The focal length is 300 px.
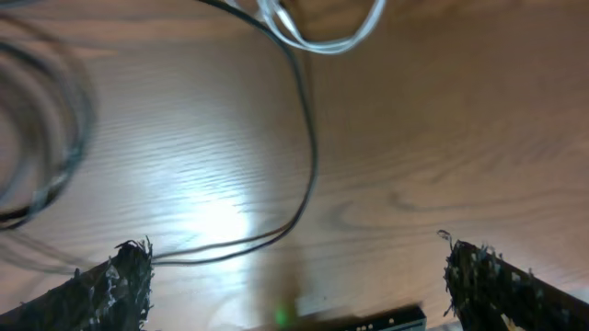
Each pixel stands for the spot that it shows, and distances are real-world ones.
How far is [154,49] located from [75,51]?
0.057 meters

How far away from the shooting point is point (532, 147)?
0.360m

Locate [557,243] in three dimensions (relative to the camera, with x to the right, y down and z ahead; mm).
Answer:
(400, 119, 446)

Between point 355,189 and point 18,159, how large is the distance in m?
0.313

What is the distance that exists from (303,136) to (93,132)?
0.605ft

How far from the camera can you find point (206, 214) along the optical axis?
306mm

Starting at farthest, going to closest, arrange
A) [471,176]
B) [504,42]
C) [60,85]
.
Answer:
[471,176], [504,42], [60,85]

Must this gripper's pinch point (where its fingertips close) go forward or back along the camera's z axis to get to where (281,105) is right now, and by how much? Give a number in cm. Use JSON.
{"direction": "forward", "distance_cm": 18.1}

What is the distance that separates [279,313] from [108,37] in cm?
35.6

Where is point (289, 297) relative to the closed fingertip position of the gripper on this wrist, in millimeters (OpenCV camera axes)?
(-3, 135, 283)

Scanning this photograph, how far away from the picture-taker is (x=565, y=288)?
501 millimetres

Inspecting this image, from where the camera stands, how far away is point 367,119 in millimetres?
299

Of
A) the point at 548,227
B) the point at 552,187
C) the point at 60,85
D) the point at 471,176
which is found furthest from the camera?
the point at 548,227

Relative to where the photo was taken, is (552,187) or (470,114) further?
(552,187)

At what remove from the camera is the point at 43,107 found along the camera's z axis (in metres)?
0.237

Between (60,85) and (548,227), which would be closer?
(60,85)

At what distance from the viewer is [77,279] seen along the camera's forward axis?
6.9cm

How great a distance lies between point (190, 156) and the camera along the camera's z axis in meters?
0.278

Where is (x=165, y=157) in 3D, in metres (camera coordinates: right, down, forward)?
(-0.116, -0.006, 0.273)

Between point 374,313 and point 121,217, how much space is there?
1.160 ft

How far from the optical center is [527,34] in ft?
0.975

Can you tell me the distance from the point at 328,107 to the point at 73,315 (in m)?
0.252

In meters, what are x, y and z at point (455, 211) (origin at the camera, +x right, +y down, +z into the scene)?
(0.207, 0.059, 0.376)

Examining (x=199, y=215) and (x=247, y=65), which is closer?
(x=247, y=65)

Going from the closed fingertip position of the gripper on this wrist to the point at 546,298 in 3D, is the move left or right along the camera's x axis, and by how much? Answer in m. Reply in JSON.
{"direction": "right", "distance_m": 0.055}

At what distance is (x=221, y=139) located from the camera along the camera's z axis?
27.7cm

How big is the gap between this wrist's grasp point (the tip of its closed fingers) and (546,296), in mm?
64
